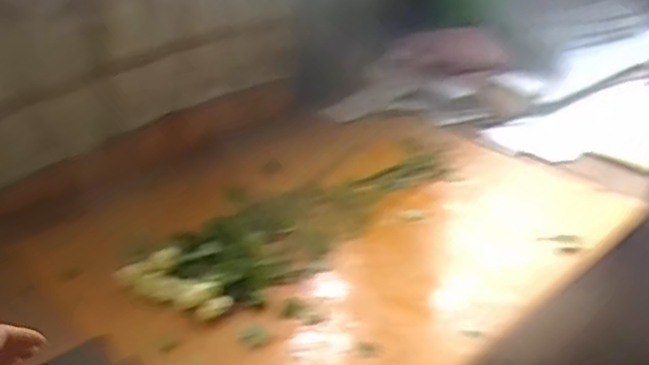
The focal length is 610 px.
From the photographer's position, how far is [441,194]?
1.376m

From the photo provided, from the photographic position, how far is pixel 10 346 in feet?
1.794

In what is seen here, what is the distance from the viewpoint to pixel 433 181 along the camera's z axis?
1406 millimetres

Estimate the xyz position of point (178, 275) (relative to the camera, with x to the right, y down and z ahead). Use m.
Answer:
(-0.244, 0.156, 1.031)

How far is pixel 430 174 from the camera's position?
4.665 ft

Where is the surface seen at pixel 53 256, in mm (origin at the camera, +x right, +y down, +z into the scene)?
(-579, 157, 1313)

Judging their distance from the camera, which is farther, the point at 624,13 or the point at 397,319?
the point at 624,13

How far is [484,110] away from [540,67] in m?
0.463

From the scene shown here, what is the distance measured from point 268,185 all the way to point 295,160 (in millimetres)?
202

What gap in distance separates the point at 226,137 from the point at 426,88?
0.622m

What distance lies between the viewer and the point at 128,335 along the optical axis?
94.9 cm

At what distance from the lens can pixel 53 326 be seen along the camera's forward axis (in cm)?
105.1

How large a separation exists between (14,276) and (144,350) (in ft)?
0.891

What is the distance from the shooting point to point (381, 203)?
1.313 meters

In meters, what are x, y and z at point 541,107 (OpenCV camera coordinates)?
(0.596, -0.206, 1.687)

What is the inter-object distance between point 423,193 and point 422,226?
0.114 metres

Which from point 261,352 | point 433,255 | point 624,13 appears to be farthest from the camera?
point 624,13

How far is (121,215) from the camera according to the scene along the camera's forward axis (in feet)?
4.582

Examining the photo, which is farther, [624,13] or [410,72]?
[624,13]

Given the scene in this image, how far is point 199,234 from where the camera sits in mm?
1139

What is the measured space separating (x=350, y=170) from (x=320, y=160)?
0.080 metres

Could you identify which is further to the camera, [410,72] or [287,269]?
[410,72]

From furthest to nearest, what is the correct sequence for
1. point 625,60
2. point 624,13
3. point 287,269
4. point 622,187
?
1. point 624,13
2. point 625,60
3. point 622,187
4. point 287,269
